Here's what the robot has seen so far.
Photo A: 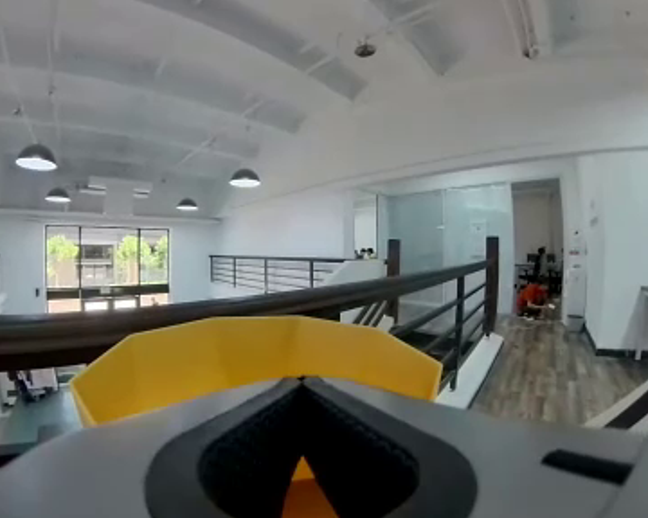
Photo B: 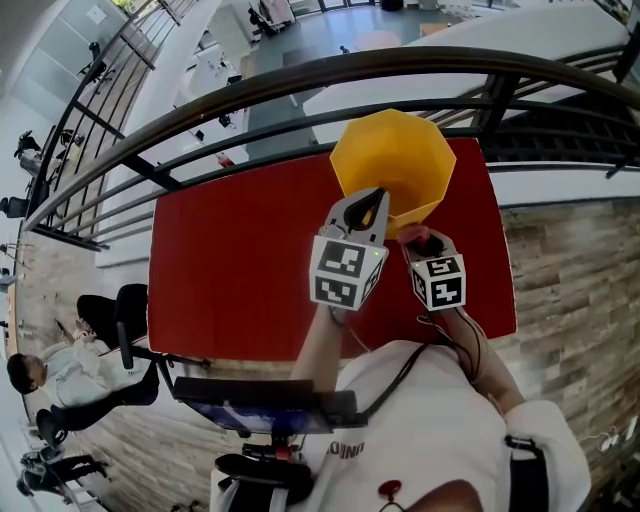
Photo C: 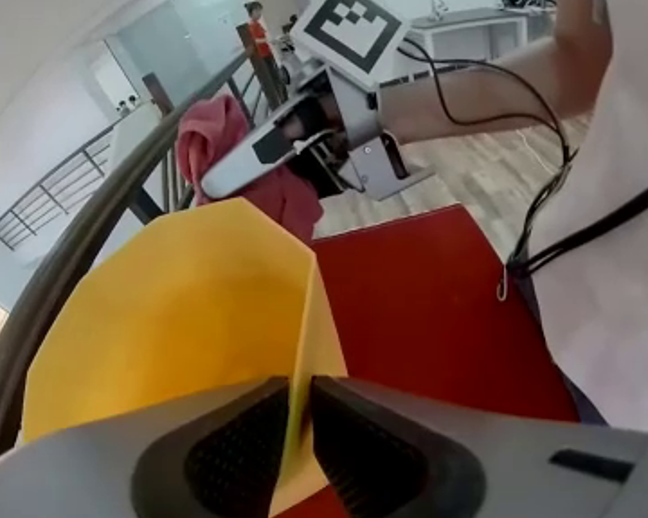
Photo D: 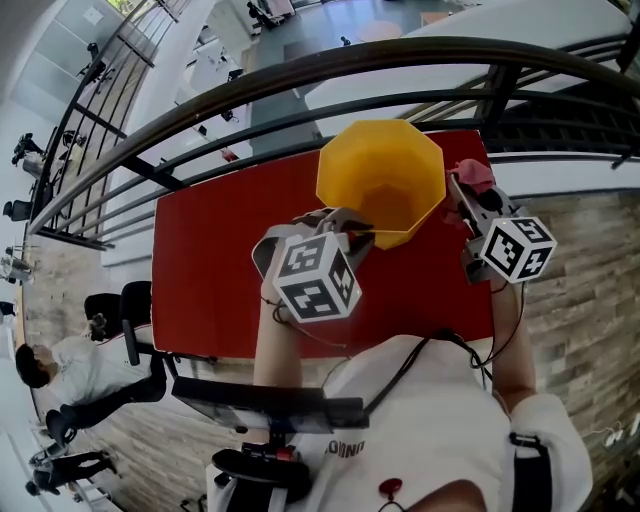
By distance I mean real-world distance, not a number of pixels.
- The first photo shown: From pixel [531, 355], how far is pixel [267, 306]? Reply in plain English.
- ~3.27 m
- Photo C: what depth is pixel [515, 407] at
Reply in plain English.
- 0.27 m.
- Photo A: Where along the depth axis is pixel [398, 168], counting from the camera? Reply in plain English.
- The depth is 3.86 m.
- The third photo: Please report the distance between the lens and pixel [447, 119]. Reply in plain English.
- Its depth is about 0.22 m.
